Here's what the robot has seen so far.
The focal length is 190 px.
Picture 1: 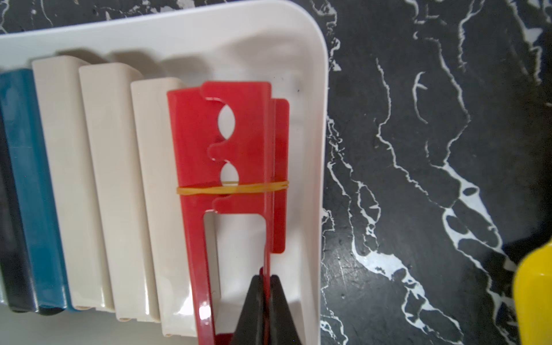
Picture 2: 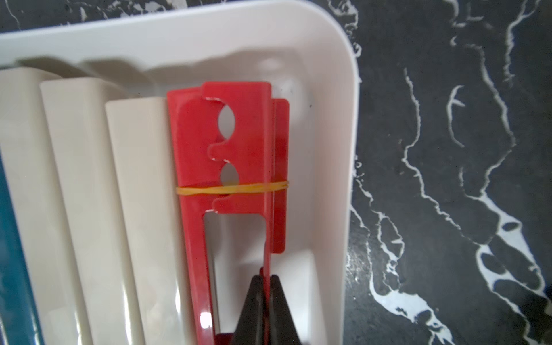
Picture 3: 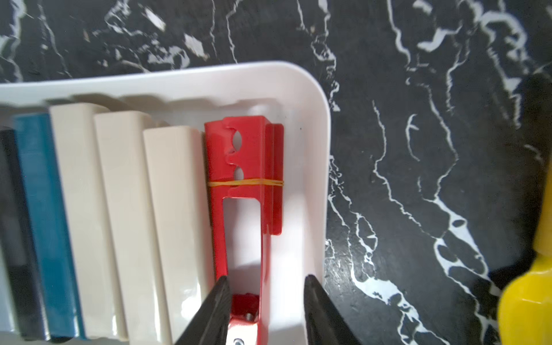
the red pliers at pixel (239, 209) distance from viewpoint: 14 cm
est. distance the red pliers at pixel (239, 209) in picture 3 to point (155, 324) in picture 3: 8 cm
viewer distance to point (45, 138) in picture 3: 11 cm
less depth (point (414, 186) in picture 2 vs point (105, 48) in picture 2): point (105, 48) in picture 2
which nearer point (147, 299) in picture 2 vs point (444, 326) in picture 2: point (147, 299) in picture 2
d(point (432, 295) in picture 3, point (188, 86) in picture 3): 20 cm
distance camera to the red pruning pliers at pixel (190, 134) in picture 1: 7 cm
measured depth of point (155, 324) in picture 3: 11 cm
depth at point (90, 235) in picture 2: 8 cm
